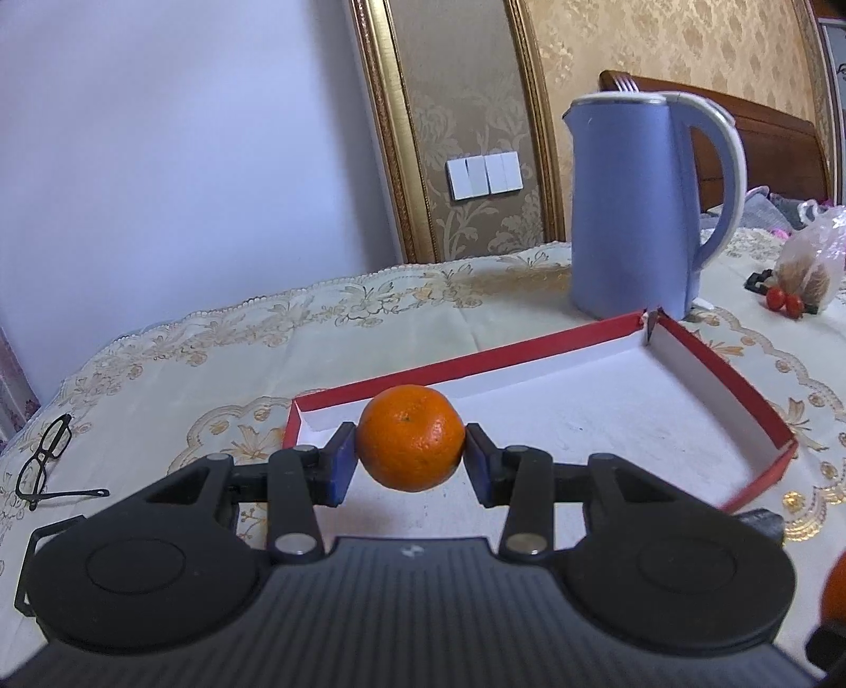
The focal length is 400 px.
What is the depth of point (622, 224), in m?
0.321
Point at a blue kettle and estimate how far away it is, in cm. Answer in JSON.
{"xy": [638, 249], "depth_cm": 32.1}
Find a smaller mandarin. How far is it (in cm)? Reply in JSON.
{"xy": [410, 433], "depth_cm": 12.6}
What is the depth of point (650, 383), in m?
0.271
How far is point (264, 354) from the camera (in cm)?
44.4
